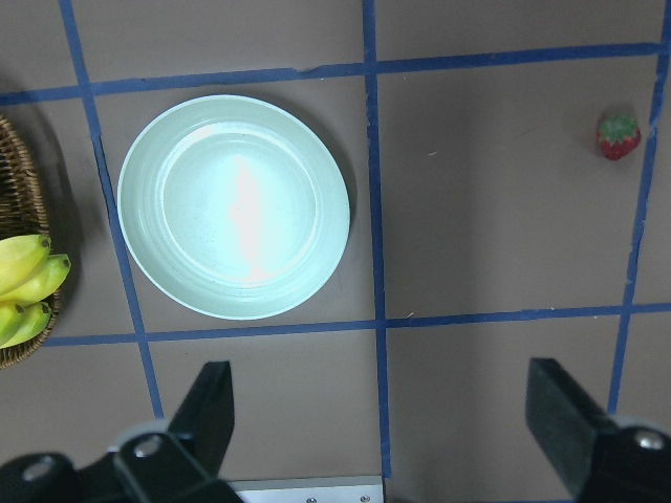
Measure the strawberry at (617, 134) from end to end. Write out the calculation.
Actual span ~ 3.3 cm
Endpoints: (609, 117), (627, 154)
Span in the image = sqrt((627 - 609)**2 + (154 - 117)**2) = 41 px
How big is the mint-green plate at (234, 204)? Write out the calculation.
Actual span ~ 19.6 cm
Endpoints: (118, 207), (348, 207)
Span in the image = 348 - 118 = 230 px
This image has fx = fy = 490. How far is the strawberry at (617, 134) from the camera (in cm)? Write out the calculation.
Depth = focal length * actual span / span in the image = 490 * 3.3 / 41 = 39.4 cm
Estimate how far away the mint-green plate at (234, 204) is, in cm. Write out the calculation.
Depth = focal length * actual span / span in the image = 490 * 19.6 / 230 = 41.8 cm
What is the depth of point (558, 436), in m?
0.123
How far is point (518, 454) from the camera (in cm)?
53.6
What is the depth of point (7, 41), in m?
0.395
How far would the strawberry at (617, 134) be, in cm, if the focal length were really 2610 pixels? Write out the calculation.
Depth = focal length * actual span / span in the image = 2610 * 3.3 / 41 = 210.1 cm
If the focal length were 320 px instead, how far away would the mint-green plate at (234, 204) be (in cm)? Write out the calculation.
Depth = focal length * actual span / span in the image = 320 * 19.6 / 230 = 27.3 cm
